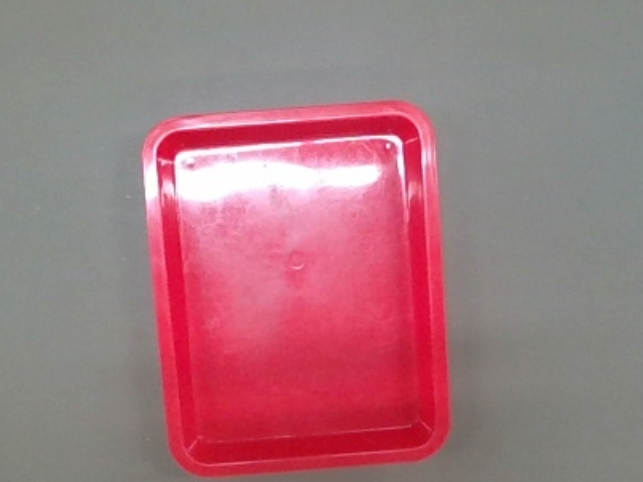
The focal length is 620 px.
The vector from the surface at (337,244) to the surface at (390,107) has a length of 0.13 metres.
Along the camera's viewing axis, the surface at (565,171) is 0.61 metres out.
The distance between the lens and the surface at (390,107) is 0.57 metres.
The surface at (67,367) lies at roughly 0.58 metres from the camera.
From the viewpoint of this photo, the surface at (224,422) is 0.59 metres away.
Looking through the camera, the surface at (337,244) is about 0.59 metres away.
As the crow flies, the surface at (224,422) to the surface at (67,367) is 0.16 metres.
